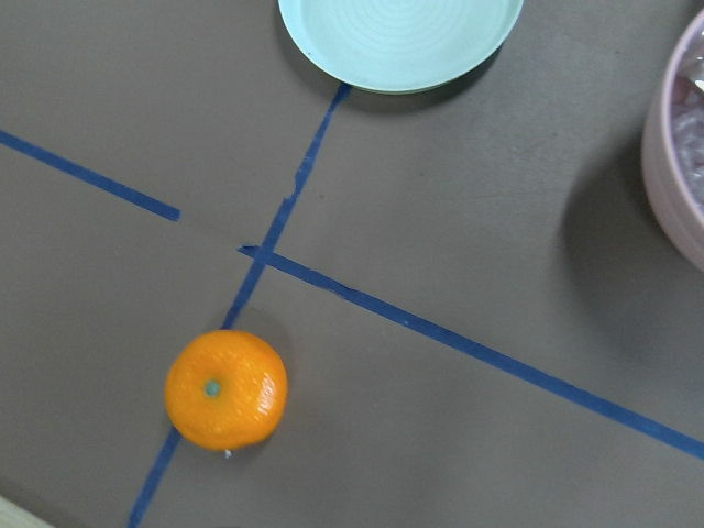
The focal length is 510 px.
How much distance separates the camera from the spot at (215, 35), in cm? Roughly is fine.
40
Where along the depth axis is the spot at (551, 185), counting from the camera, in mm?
358
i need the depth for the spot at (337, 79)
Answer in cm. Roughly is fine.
39
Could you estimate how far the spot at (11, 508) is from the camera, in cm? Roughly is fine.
35
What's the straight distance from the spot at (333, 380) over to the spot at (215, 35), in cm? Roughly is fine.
28
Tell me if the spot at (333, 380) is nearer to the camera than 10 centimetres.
No
